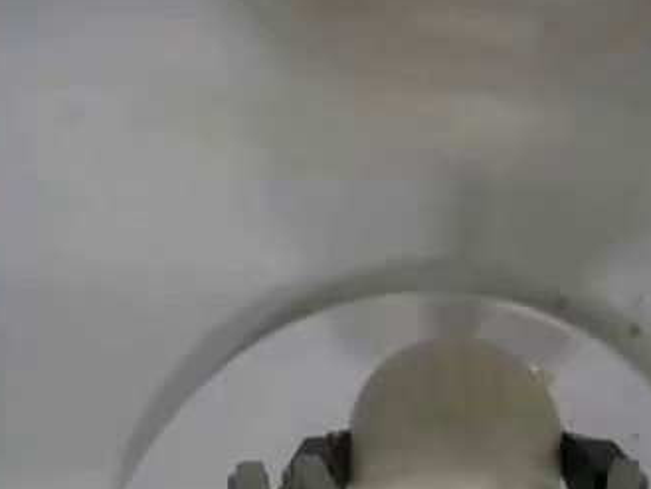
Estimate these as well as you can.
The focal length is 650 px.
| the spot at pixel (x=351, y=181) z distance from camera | 36.0 cm |
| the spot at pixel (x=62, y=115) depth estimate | 37.2 cm |
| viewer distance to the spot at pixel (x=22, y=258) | 35.6 cm |
